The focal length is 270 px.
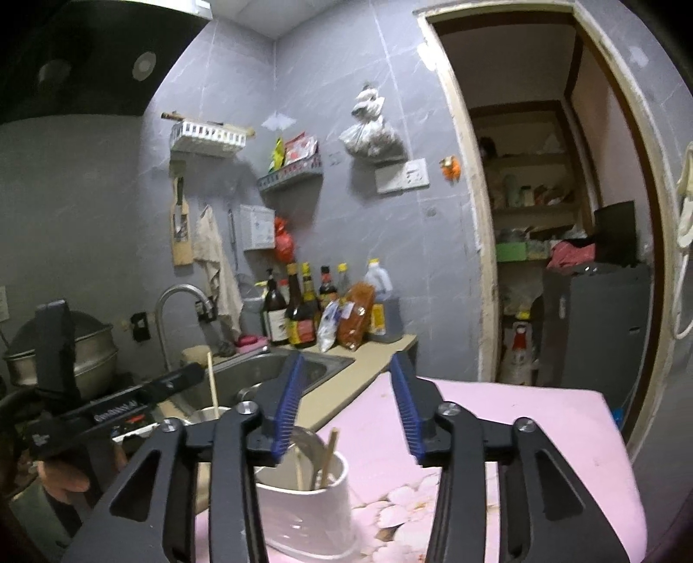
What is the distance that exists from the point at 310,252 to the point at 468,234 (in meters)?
0.575

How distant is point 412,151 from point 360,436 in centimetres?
77.2

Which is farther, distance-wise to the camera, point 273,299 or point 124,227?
point 273,299

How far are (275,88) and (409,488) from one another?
4.835ft

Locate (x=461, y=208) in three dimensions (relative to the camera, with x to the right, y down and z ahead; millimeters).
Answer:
(338, -232, 689)

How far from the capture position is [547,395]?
13.20 inches

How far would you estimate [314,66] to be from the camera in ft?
2.806

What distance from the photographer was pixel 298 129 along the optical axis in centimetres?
95.3

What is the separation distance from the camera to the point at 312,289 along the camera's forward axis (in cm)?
90.4

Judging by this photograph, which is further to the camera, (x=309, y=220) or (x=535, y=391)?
(x=309, y=220)

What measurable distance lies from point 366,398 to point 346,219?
617 millimetres

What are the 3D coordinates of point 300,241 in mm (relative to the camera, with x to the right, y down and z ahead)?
(-168, -188, 1023)

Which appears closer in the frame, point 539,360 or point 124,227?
point 124,227

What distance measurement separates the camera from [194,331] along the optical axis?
0.744 meters

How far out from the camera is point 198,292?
1.827ft

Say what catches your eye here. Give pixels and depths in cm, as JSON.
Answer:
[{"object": "pink floral mat", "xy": [550, 415], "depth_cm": 28.5}, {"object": "spoon bowl", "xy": [310, 446], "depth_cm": 17.2}]

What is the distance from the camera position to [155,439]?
59mm

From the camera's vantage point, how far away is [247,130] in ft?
2.535
